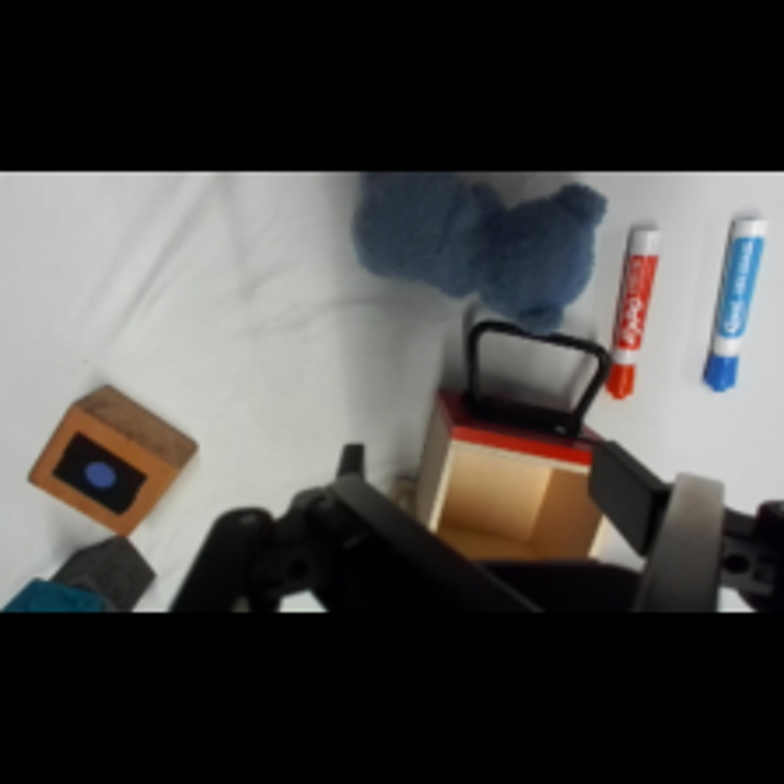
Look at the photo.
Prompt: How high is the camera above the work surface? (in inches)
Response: Around 12.6 inches

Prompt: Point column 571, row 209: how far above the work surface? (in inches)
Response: Around 2.4 inches

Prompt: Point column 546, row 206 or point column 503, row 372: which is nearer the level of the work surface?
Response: Point column 503, row 372

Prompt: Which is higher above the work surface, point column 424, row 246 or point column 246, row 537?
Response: Point column 246, row 537

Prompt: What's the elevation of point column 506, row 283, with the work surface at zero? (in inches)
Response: Around 2.5 inches

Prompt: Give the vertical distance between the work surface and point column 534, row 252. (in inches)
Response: Around 2.7 inches

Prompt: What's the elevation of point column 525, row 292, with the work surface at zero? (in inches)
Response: Around 2.7 inches

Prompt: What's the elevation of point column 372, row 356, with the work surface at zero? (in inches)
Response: Around 0.0 inches

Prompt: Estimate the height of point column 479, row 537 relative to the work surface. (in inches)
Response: Around 0.6 inches

